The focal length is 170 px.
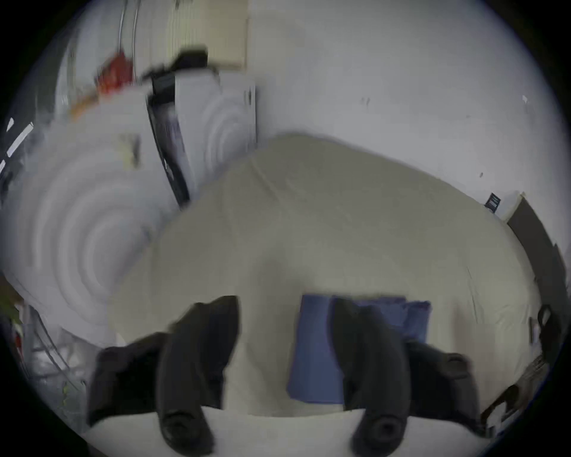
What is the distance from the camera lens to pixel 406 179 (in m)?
0.61

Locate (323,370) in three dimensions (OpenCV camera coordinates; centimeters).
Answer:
(5.2, 19.5, 17.6)

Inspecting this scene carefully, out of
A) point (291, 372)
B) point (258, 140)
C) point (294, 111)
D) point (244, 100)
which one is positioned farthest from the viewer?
point (258, 140)

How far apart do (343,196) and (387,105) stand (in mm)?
713

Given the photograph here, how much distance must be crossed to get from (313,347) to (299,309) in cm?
6.6

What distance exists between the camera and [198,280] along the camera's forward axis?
0.27 meters

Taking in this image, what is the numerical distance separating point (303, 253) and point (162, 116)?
0.58 meters

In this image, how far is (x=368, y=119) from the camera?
2.409ft

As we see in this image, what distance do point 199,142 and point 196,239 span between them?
0.38 meters

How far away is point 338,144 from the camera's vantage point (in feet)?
2.60

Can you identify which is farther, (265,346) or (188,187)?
(188,187)

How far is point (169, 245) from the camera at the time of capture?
310 mm

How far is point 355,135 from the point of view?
32.62 inches

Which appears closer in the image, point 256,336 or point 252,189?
point 256,336

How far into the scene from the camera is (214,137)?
1.827 ft

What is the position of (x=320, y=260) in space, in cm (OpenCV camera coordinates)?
(6.5, 5.9, 31.3)

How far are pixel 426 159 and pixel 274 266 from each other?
1097 mm

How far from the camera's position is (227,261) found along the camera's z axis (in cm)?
29.7

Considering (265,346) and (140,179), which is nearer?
(265,346)

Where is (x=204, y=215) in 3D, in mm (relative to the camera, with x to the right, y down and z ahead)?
(-195, -33, 372)

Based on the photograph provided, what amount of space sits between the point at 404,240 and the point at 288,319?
0.34m

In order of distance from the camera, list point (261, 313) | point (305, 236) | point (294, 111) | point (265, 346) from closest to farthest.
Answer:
1. point (265, 346)
2. point (261, 313)
3. point (305, 236)
4. point (294, 111)

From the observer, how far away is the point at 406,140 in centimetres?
72.3
